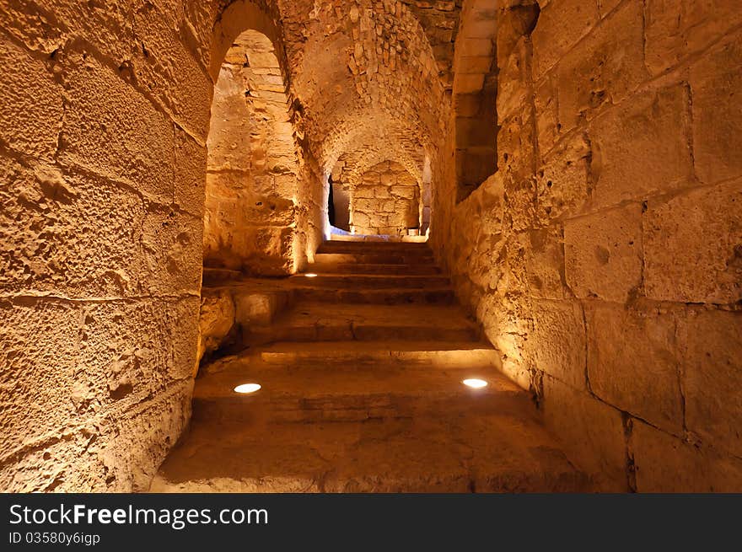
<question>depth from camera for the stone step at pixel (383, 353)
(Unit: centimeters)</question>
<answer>260.8 centimeters</answer>
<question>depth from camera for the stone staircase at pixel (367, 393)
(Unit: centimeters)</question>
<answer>210.5 centimeters</answer>
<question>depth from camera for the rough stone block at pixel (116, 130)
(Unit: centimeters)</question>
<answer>140.6 centimeters</answer>
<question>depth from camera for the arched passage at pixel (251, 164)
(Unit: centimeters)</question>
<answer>408.9 centimeters</answer>
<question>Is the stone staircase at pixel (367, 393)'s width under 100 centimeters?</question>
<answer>No</answer>
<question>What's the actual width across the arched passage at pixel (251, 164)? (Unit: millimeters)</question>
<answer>905 millimeters</answer>
